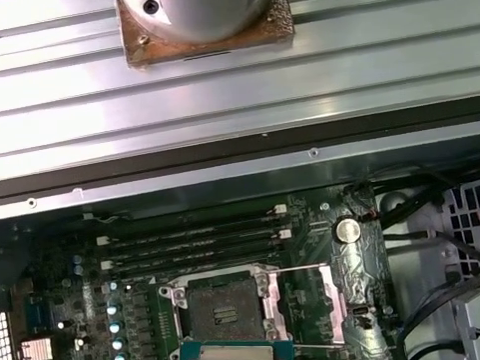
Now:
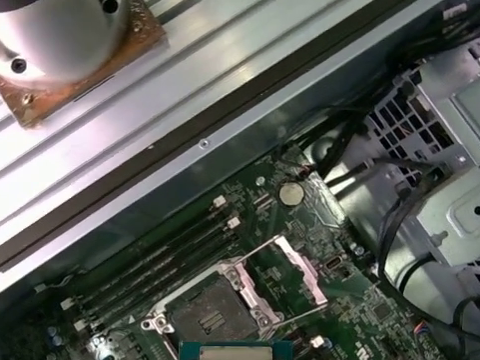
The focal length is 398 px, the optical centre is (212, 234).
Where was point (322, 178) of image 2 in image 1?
[382, 229]
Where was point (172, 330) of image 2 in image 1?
[185, 306]
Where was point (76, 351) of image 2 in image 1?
[90, 287]
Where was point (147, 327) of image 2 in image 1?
[163, 294]
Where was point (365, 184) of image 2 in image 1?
[419, 252]
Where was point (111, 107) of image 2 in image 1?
[212, 80]
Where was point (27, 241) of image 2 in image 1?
[116, 171]
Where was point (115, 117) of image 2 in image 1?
[210, 91]
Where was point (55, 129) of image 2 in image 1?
[154, 78]
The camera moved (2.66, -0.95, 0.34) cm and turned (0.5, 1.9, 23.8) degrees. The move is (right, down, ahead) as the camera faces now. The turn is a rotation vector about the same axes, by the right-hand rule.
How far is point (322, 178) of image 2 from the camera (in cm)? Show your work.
In image 1: (382, 229)
Lens distortion: small
Corrected for the turn = (382, 229) rotated by (-0.5, -1.9, -23.8) degrees = (351, 168)
Parallax in x = 351 - 322 = 29 px
Pixels from centre = 351 - 212 = 139 px
Depth = (focal length · move right - pixels from centre · move ahead) / parallax = (398 · 2.66 - 139 · 0.34) / 29 = (1058.68 - 47.26) / 29 = 1011.42 / 29 = 34.9 cm
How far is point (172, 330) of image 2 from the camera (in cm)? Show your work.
In image 1: (185, 306)
Lens distortion: small
Corrected for the turn = (185, 306) rotated by (-0.5, -1.9, -23.8) degrees = (204, 317)
Parallax in x = 204 - 172 = 32 px
Pixels from centre = 204 - 212 = -8 px
Depth = (focal length · move right - pixels from centre · move ahead) / parallax = (398 · 2.66 - (-8) · 0.34) / 32 = (1058.68 - (-2.72)) / 32 = 1061.4 / 32 = 33.2 cm
